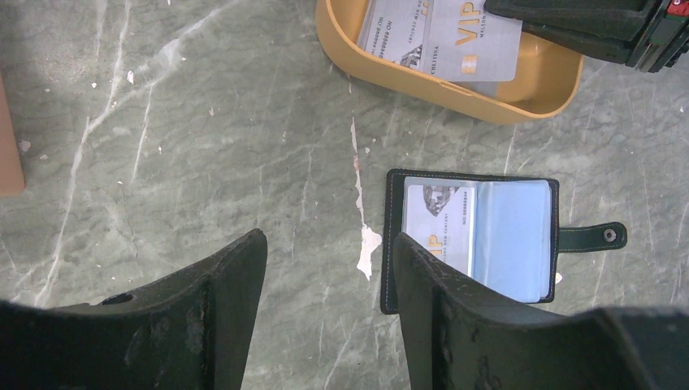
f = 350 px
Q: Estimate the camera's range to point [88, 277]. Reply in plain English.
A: Relative to the camera, point [88, 277] sits at a depth of 202 millimeters.
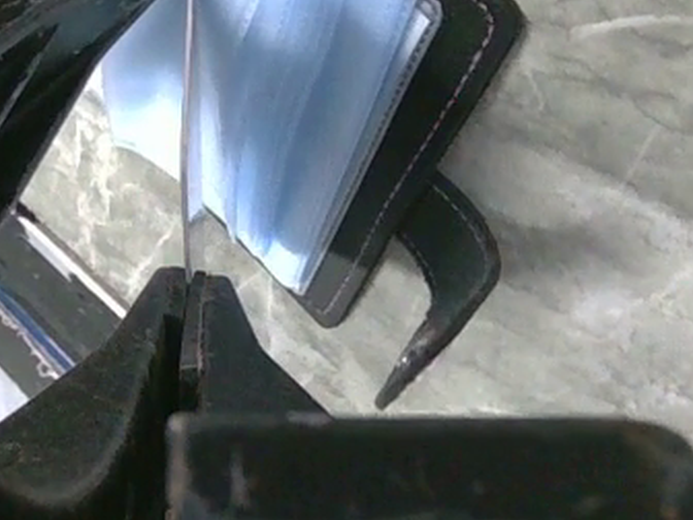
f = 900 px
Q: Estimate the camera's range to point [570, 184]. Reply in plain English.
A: Relative to the camera, point [570, 184] sits at a depth of 165 millimeters.
